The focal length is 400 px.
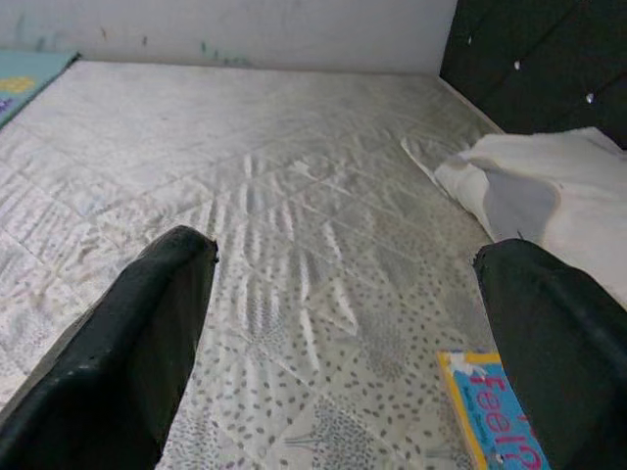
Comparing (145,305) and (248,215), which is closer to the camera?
(145,305)

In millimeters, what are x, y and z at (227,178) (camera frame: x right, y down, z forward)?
(-169, -108, 796)

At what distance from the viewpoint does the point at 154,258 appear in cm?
7.8

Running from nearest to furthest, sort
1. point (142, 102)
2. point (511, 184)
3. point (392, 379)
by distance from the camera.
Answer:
point (392, 379) < point (511, 184) < point (142, 102)

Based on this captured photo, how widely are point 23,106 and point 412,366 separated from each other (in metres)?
1.072

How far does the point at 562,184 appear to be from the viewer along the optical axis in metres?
0.593

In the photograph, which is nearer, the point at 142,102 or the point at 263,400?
the point at 263,400

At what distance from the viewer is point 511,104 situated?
1057mm

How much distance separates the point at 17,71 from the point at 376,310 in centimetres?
121.2

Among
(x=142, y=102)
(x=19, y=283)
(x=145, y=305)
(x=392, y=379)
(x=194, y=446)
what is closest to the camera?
(x=145, y=305)

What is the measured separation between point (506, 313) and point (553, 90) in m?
1.038

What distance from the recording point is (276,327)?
522 mm

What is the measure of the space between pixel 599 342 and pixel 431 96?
4.339 ft

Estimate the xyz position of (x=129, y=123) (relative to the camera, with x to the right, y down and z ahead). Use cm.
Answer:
(-43.7, -26.1, 95.3)

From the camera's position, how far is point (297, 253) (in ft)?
2.102

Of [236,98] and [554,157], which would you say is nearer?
[554,157]

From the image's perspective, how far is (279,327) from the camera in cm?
52.3

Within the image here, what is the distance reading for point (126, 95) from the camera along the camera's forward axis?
1.083 meters

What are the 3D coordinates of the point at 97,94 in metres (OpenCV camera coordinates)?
(-0.579, -0.373, 1.072)

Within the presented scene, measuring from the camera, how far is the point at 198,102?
108.7 cm

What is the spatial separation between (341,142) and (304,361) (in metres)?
0.613

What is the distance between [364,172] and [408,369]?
1.570ft

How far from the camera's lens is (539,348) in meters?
0.078
